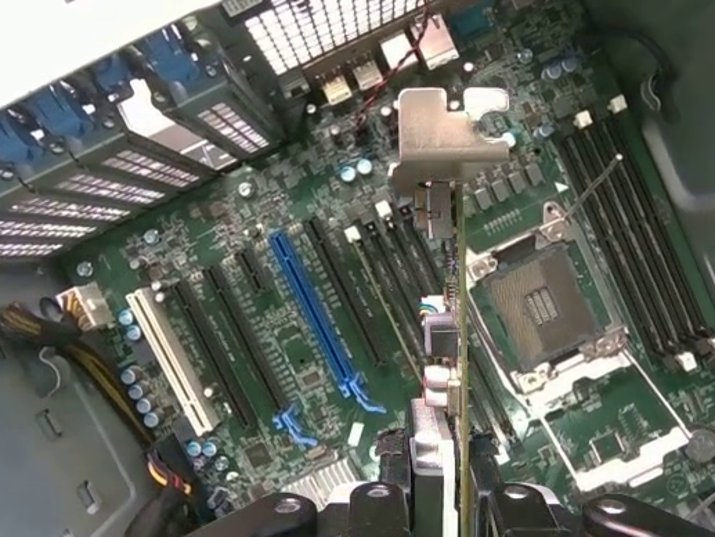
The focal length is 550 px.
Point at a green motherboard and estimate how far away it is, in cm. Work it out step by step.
Location: (203, 247)
Edges: (201, 476), (667, 202)
Size in pixels = √((667 − 201)² + (476 − 202)²) = 541 px
Actual size ≈ 30.5 cm
Depth = focal length × actual size / size in pixels = 550 × 30.5 / 541 = 31.0 cm
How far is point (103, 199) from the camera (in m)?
0.246
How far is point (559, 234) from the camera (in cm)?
30.1
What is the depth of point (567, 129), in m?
0.285
